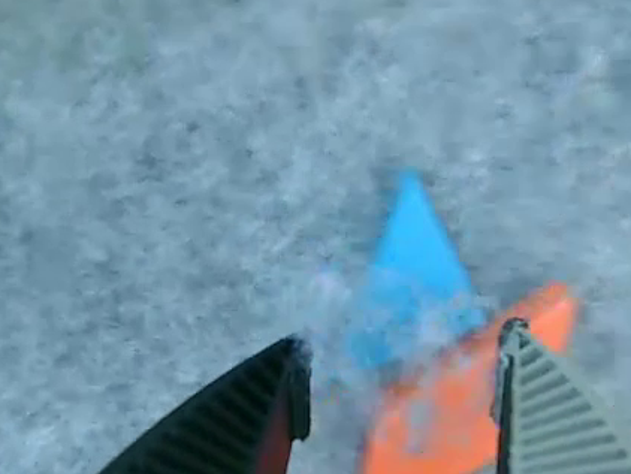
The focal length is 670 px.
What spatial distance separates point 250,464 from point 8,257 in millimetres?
76

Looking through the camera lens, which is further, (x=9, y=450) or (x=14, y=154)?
(x=9, y=450)

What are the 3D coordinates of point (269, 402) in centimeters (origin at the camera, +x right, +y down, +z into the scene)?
(-0.7, 2.7, 11.1)

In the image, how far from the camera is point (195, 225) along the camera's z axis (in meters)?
0.14

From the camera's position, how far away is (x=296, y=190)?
0.13 metres

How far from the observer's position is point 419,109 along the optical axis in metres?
0.12

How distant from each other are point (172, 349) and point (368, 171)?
58 mm

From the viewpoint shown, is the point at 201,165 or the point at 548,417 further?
the point at 201,165

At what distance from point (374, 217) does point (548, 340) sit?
0.140 ft

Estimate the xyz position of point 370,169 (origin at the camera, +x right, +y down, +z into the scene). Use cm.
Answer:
(1.1, -1.3, 13.0)

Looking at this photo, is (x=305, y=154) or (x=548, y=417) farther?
(x=305, y=154)

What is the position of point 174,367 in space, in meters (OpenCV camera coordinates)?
(-0.031, 0.029, 0.151)

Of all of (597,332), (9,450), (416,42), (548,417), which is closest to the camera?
(548,417)

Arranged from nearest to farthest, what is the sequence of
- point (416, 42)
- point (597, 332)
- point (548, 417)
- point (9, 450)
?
point (548, 417) → point (416, 42) → point (597, 332) → point (9, 450)

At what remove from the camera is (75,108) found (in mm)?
129

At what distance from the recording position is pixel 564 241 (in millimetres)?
133

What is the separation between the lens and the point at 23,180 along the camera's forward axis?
13.6 centimetres

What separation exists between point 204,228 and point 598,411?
8.0 centimetres

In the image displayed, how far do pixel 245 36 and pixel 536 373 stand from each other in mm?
77

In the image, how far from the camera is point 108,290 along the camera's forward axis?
0.14 meters

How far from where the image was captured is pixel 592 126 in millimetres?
124

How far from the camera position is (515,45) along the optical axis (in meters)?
0.12

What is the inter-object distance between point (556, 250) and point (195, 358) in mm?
80
